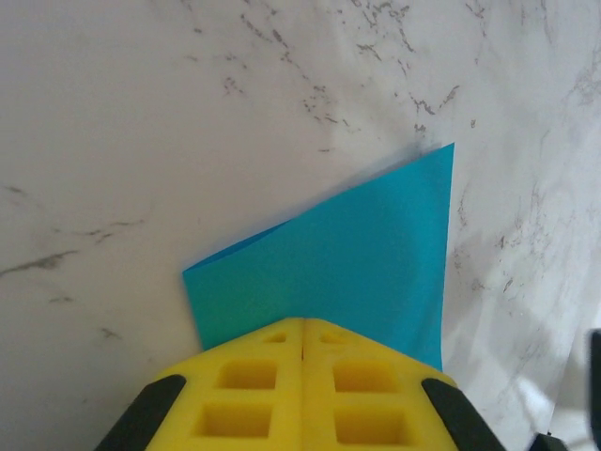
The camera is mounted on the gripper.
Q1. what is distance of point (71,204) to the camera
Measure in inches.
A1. 2 inches

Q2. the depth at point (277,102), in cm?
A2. 7 centimetres

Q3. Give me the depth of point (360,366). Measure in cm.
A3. 7 centimetres

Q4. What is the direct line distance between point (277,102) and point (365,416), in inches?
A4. 2 inches

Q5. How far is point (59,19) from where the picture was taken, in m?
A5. 0.05 metres

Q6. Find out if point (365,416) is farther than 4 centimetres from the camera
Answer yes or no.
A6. yes

